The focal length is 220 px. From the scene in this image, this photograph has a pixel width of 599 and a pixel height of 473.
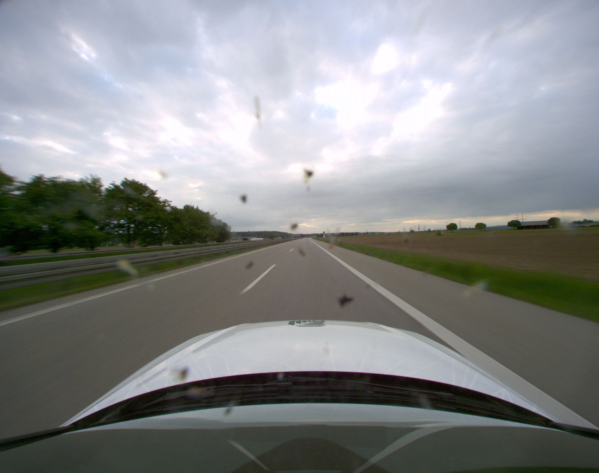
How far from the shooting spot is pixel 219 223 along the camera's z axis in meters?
75.3

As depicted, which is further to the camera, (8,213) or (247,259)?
(8,213)

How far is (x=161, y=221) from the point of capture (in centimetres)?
4140

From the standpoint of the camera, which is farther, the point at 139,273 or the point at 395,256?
the point at 395,256

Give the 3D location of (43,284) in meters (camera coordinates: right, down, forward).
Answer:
(-6.95, 1.30, 5.98)

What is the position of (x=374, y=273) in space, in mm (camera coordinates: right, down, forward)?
(2910, 1563, 9251)

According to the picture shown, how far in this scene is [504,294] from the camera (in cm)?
578

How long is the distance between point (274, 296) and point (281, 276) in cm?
308

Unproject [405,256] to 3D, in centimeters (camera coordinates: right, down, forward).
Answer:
(601, 127, 1321)

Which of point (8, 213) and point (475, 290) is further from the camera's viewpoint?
point (8, 213)

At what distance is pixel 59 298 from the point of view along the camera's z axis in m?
5.97

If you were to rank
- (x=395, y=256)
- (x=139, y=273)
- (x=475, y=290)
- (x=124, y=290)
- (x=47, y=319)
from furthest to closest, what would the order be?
1. (x=395, y=256)
2. (x=139, y=273)
3. (x=124, y=290)
4. (x=475, y=290)
5. (x=47, y=319)

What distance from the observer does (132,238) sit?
37.6m

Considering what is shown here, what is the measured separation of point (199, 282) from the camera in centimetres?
796

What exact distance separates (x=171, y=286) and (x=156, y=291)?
2.30 feet

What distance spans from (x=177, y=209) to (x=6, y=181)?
2574 centimetres

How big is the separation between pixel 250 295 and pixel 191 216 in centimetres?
5110

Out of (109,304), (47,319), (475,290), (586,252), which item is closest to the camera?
(47,319)

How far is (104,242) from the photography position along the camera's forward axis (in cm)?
3281

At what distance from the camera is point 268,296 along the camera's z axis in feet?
19.6

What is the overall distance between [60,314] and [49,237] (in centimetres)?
2903

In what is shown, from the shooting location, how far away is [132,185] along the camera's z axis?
1449 inches

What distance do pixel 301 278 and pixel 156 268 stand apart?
7.66 meters
